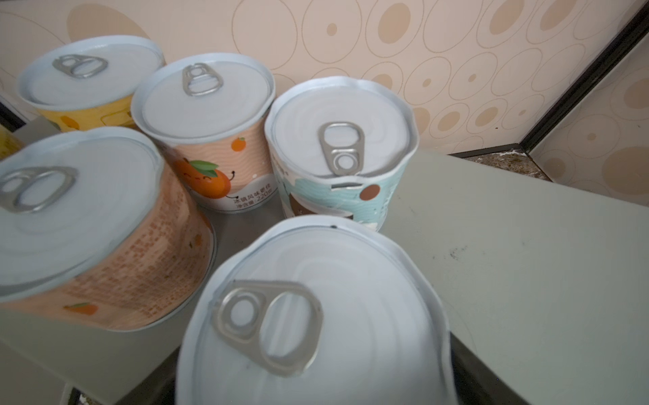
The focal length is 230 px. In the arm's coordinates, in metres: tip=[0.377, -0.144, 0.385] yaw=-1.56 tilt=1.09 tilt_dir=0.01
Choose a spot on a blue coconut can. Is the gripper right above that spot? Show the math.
Blue coconut can: at (341, 128)
Spot straight below the gripper: (319, 334)
Gap right in the image ≈ 0.010 m
Gap up in the image ≈ 0.079 m
Image right, in the arm's axes = (cos(yaw), sin(yaw)) = (cos(-1.56), sin(-1.56)) = (0.011, -1.000)
Image up, in the arm's axes = (-sin(yaw), cos(yaw)) = (1.000, 0.011)
Move = gap right · image right + gap up · image up = 0.010 · (0.011, -1.000) + 0.079 · (1.000, 0.011) = (0.079, -0.009) m
Target = tip + move = (0.377, -0.144) + (0.079, -0.009) = (0.456, -0.153) m
Distance to move = √(0.079² + (-0.009)²) = 0.080 m
Lined up (within 0.02 m)? 0.080 ≥ 0.02, so no
